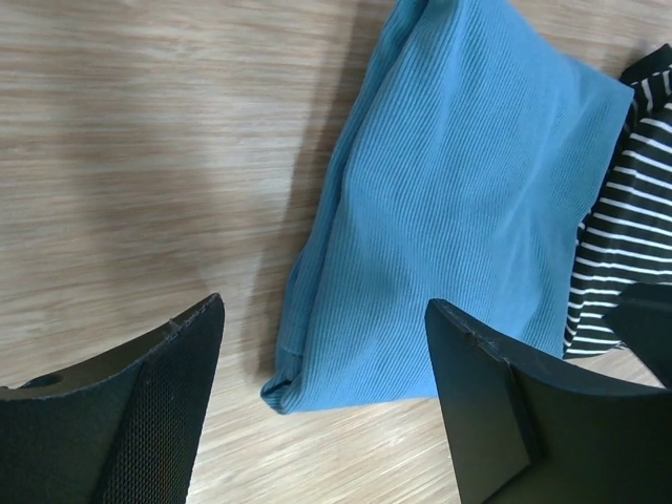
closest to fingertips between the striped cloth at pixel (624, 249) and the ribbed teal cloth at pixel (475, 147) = ribbed teal cloth
